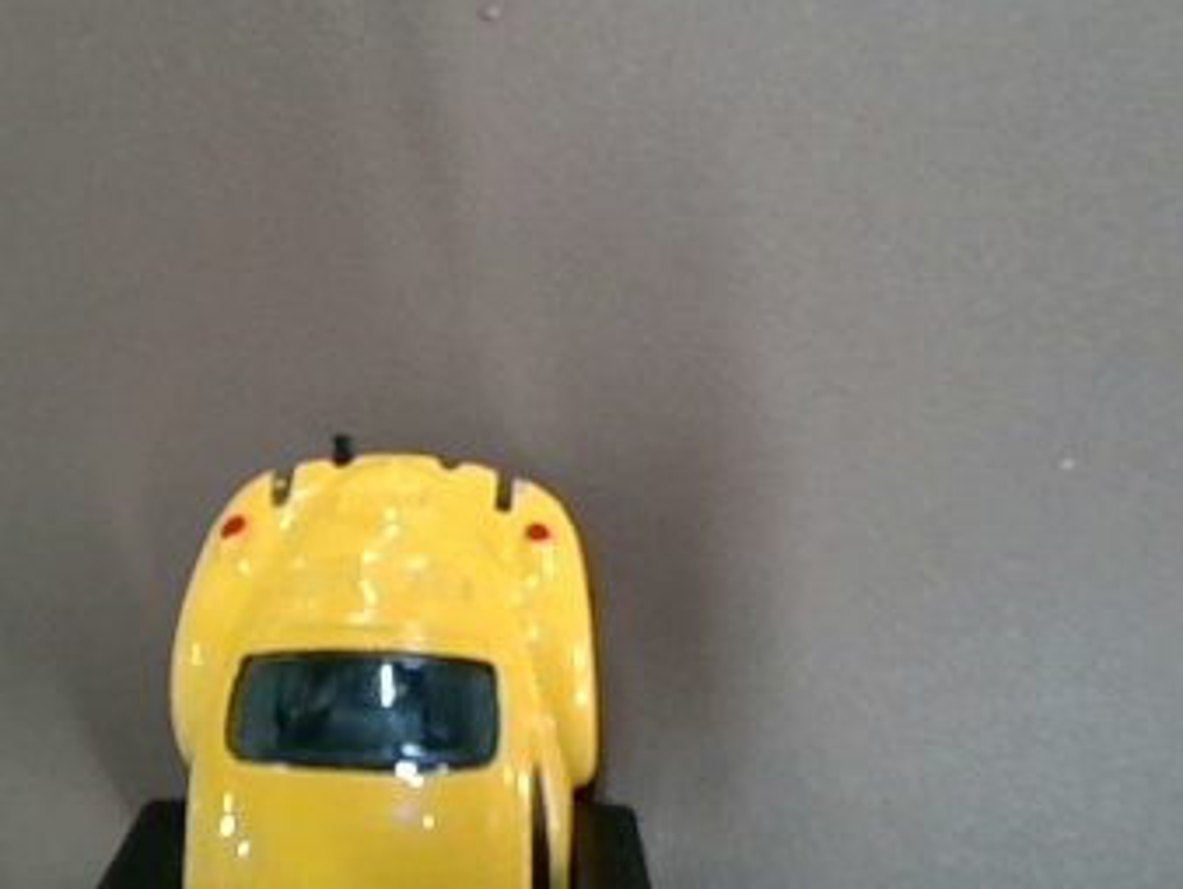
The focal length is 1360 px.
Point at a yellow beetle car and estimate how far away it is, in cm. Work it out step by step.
Location: (386, 708)
Edge pixels: (187, 833), (568, 833)
Apparent span = 568 - 187 = 381 px
Real span ≈ 3.8 cm
Depth = focal length × real span / apparent span = 1360 × 3.8 / 381 = 13.6 cm
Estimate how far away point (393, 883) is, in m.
0.13
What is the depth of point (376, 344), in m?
0.15
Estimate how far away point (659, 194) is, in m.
0.15
